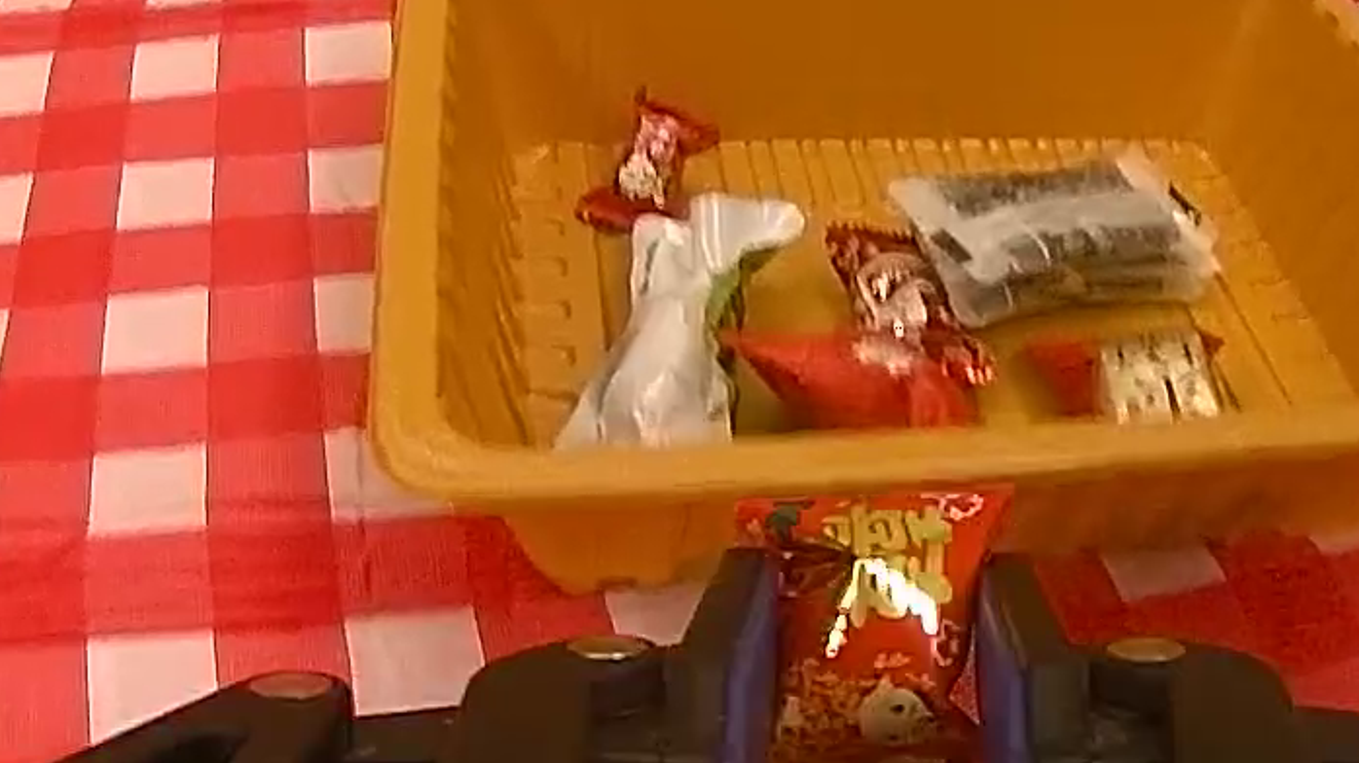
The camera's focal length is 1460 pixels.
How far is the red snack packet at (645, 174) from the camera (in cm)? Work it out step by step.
True size ≈ 3.6 cm
Edge pixels: (616, 229), (680, 112)
Apparent size = √((680 − 616)² + (229 − 112)²) = 133 px
Depth = focal length × true size / apparent size = 1460 × 3.6 / 133 = 39.5 cm
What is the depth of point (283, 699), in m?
0.09
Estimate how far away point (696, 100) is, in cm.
41.0
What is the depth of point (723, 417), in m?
0.30
